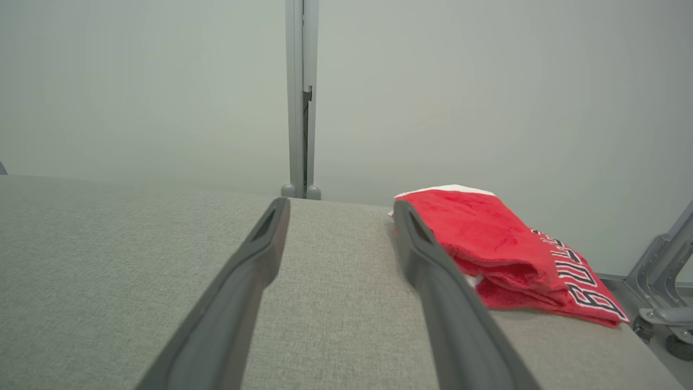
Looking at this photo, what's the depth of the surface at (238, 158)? 0.717 meters
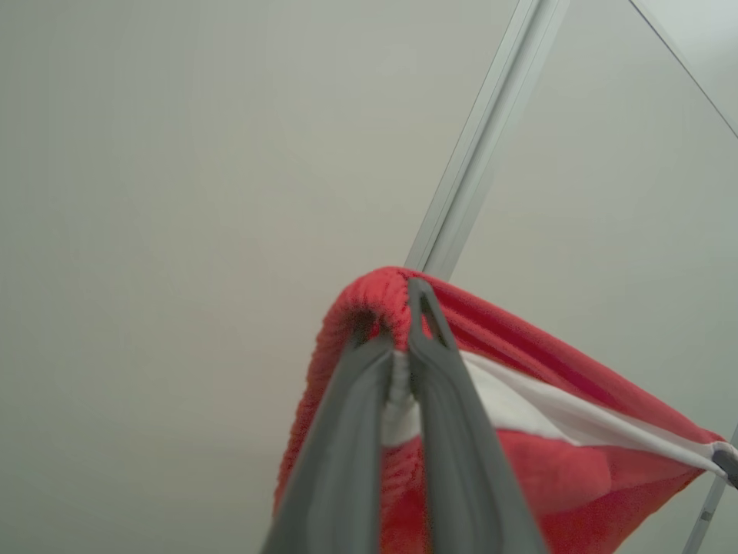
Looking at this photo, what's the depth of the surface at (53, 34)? 0.337 meters
